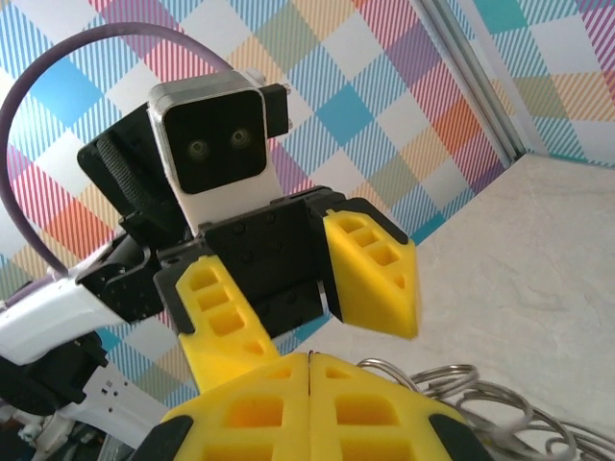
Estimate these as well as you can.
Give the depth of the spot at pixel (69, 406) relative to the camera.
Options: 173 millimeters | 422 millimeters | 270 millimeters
422 millimeters
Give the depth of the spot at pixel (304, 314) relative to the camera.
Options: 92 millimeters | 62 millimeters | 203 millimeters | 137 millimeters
203 millimeters
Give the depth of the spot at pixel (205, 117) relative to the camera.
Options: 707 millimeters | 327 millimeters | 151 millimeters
151 millimeters
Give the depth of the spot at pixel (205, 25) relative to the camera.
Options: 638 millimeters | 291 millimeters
638 millimeters
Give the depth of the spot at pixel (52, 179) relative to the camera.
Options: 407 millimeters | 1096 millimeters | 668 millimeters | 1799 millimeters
668 millimeters
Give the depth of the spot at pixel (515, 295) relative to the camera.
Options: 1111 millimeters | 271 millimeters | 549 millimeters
549 millimeters
